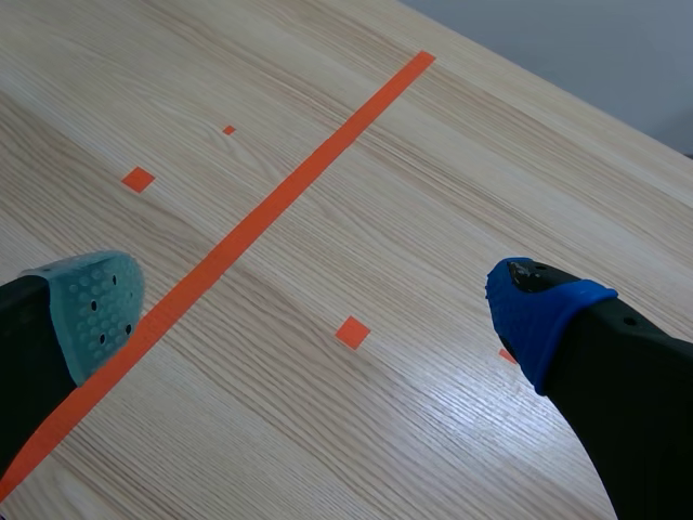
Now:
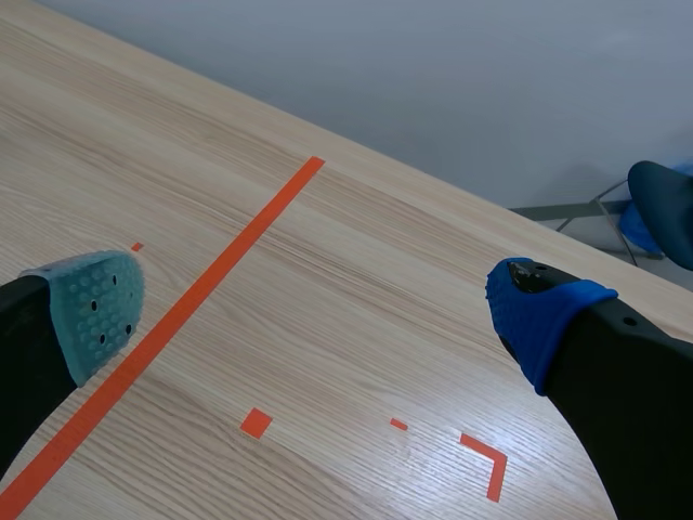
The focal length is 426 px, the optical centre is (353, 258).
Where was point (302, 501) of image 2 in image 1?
[399, 420]
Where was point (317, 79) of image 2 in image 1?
out of view
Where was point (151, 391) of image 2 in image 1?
[242, 284]
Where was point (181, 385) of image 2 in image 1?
[273, 281]
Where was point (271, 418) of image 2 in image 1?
[369, 330]
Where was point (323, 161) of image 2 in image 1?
[433, 58]
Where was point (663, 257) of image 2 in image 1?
out of view
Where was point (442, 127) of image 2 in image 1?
[547, 47]
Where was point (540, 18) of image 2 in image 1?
out of view
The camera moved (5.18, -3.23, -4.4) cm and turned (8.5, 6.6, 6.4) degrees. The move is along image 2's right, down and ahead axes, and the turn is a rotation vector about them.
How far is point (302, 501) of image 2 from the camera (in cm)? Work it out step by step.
In image 1: (399, 420)
Lens distortion: small
With the camera's turn undone = (399, 420) rotated by (-8.5, -6.6, -6.4) degrees = (374, 491)
Shift in x = 374 - 302 = 72 px
Pixels from centre = 374 - 353 = 21 px
Depth = (focal length * move right - pixels from centre * move ahead) / shift = (426 * 5.18 - 21 * (-4.4)) / 72 = (2206.68 - (-92.4)) / 72 = 2299.08 / 72 = 31.9 cm
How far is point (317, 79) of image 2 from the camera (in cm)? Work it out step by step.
In image 1: out of view, so can't triangulate
Depth ~ 98.8 cm
